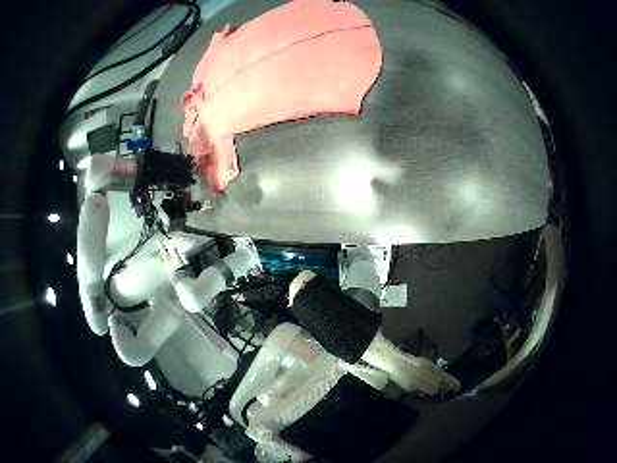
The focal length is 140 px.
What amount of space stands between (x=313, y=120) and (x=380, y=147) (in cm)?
13.0

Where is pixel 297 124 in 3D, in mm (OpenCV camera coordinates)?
(-11, -200, 245)

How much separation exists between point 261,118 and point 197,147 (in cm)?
29.4

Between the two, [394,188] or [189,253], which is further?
[189,253]

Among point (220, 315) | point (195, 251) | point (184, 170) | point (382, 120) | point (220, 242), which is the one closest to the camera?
point (382, 120)

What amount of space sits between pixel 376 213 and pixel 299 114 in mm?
231

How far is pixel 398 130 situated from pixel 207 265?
191.6cm

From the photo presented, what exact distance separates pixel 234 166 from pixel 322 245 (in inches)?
13.26

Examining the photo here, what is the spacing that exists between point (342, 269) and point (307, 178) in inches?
10.83

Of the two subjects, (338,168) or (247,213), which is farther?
(247,213)

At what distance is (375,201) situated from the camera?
0.238m

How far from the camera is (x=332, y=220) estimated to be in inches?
11.34

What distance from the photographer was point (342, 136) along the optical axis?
0.725ft

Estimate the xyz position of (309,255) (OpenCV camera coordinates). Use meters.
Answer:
(0.020, 0.089, 0.460)

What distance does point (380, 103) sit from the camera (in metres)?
0.170

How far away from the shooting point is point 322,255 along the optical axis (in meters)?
0.437

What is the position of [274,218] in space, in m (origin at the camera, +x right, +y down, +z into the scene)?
(-0.070, -0.021, 0.352)

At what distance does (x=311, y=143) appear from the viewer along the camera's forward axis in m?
0.249

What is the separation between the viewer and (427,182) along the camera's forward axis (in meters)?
0.185

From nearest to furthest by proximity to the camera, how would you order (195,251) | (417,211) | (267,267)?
(417,211), (267,267), (195,251)

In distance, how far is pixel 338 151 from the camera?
0.234m

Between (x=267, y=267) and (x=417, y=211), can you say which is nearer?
(x=417, y=211)

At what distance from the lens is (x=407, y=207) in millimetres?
214
